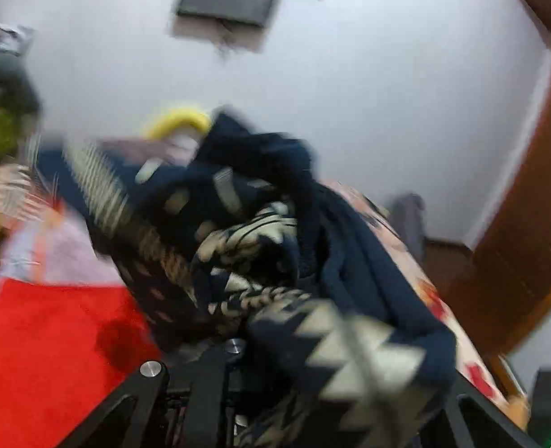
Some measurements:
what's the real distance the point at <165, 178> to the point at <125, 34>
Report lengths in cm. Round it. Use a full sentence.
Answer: The actual distance between the point at <165, 178> and the point at <125, 34> is close to 124 centimetres.
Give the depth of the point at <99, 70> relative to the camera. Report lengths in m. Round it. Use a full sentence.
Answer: Along the camera's viewing axis, the point at <99, 70> is 0.91 metres out.
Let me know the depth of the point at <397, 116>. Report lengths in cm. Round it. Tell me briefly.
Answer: The depth of the point at <397, 116> is 122 centimetres.
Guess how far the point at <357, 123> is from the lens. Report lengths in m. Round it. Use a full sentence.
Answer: The distance between the lens and the point at <357, 123> is 1.22 metres.
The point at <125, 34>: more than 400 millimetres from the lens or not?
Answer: yes
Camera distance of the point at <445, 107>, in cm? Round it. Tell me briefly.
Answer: The point at <445, 107> sits 120 centimetres from the camera.
